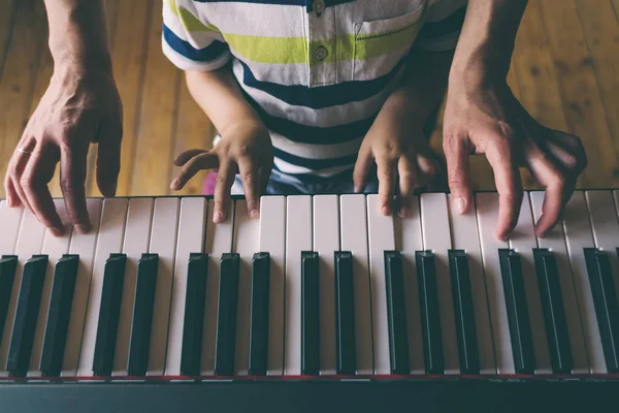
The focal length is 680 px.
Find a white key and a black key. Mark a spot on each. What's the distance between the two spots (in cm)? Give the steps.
White key: at (582, 276), depth ≈ 53.1 cm
Black key: at (194, 314), depth ≈ 52.0 cm
Offset across the image ≈ 30.0 cm
Depth offset = 53.1 - 52.0 = 1.1 cm
Straight-line distance = √(offset across the image² + depth offset²) = √(30.0² + 1.1²) = 30.0 cm
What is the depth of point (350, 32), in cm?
59.9
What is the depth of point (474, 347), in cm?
50.9
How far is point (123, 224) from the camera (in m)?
0.556
